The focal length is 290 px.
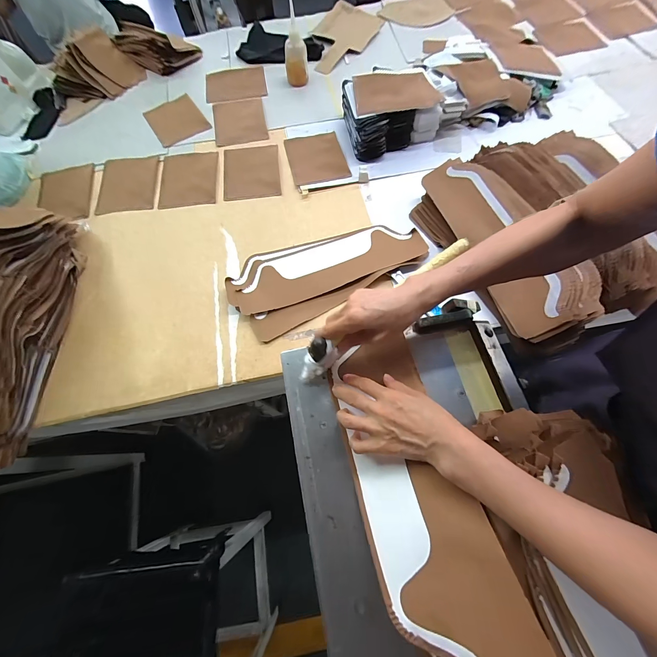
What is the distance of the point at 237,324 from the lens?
60.0 centimetres

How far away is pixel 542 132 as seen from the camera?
83.3cm

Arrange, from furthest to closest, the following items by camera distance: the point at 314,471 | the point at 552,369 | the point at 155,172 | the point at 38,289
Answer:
the point at 155,172 → the point at 38,289 → the point at 552,369 → the point at 314,471

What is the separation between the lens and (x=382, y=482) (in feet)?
1.144

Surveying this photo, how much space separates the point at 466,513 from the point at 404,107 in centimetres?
83.9

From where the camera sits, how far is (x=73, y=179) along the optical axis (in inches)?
29.92

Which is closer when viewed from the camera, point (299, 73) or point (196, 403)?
point (196, 403)

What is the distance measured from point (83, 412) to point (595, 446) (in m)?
0.786

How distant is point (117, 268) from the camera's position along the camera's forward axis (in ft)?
2.203

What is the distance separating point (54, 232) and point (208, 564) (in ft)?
2.552

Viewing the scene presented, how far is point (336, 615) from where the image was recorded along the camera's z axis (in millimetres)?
318

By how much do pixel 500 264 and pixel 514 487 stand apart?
231mm

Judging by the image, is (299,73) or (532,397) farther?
(299,73)

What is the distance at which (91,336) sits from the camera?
0.613 meters

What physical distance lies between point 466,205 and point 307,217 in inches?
14.11

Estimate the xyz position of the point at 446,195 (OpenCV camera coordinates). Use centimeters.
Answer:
(26.3, -29.6, 65.3)

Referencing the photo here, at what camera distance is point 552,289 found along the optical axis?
1.627ft

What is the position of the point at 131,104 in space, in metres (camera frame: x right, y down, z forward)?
(-0.629, -0.715, 0.938)

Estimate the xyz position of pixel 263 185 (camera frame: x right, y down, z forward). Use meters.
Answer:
(-0.167, -0.366, 0.751)

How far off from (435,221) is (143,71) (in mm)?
1093

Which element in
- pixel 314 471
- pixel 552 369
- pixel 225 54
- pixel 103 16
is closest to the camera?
pixel 314 471

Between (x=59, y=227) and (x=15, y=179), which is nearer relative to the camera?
(x=59, y=227)

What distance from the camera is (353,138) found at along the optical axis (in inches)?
30.52
